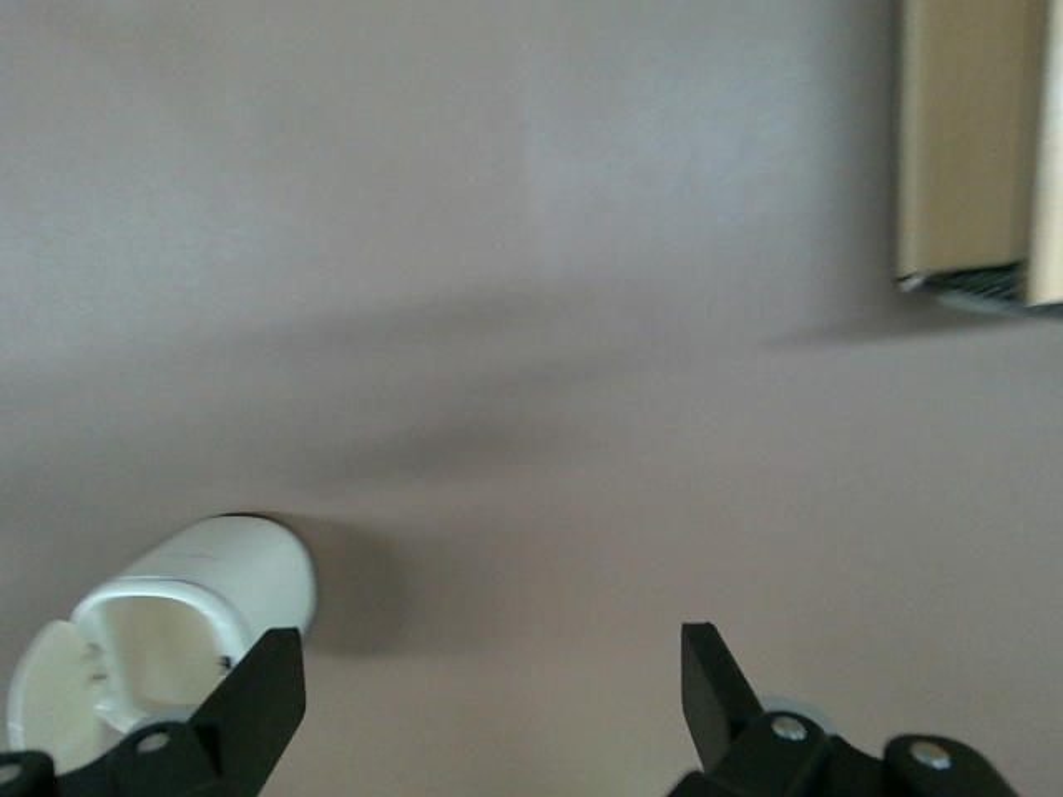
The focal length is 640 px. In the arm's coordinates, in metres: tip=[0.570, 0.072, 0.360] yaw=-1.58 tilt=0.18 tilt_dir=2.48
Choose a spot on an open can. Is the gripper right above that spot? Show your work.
Open can: at (166, 630)
Where the gripper would land: (578, 342)
Error right in the picture ≈ -0.293 m
Error up in the picture ≈ -0.188 m
Picture right, in the arm's axes = (cos(yaw), sin(yaw)) = (cos(-1.58), sin(-1.58)) = (-0.009, -1.000)
Picture up, in the arm's axes = (-sin(yaw), cos(yaw)) = (1.000, -0.009)
Move = error right × picture right + error up × picture up = -0.293 × (-0.009, -1.000) + (-0.188) × (1.000, -0.009) = (-0.185, 0.295) m
New position = tip + move = (0.570, 0.072) + (-0.185, 0.295) = (0.385, 0.367) m
Length of the move = √((-0.185)² + 0.295²) = 0.348 m
Lined up (within 0.02 m)? 0.348 ≥ 0.02, so no
